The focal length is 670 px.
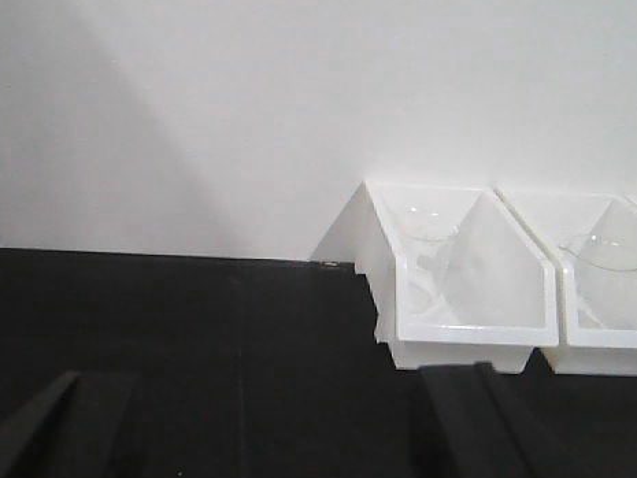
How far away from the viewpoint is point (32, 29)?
0.659 metres

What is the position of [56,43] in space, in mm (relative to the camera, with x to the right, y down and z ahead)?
(-262, -197, 668)

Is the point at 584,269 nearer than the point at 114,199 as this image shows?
Yes

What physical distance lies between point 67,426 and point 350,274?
71.9 cm

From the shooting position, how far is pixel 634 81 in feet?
2.517

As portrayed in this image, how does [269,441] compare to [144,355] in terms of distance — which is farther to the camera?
[144,355]

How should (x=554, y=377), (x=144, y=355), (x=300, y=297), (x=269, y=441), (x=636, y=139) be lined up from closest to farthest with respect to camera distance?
(x=269, y=441)
(x=144, y=355)
(x=554, y=377)
(x=300, y=297)
(x=636, y=139)

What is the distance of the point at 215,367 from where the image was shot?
24.91 inches

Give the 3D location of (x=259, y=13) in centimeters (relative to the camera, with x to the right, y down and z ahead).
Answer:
(-5.9, -22.7, 67.9)

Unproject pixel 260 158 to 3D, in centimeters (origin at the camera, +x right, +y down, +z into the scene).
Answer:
(-6.5, -9.1, 75.6)

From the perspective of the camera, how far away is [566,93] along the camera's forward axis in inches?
30.07

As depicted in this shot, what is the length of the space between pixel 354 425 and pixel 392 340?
10.1 cm

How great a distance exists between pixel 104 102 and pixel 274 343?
0.309m

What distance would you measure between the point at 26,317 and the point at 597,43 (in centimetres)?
65.6

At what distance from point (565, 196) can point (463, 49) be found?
22.5 cm

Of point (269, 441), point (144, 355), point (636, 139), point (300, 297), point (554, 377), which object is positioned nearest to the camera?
point (269, 441)

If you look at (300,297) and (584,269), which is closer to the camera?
(584,269)

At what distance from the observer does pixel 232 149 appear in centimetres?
74.7

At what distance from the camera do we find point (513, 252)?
2.300 ft

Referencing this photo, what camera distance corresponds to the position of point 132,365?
62.2 centimetres

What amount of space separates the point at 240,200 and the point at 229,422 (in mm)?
287

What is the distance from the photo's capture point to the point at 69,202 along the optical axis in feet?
2.463

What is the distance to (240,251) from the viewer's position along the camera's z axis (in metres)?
0.810
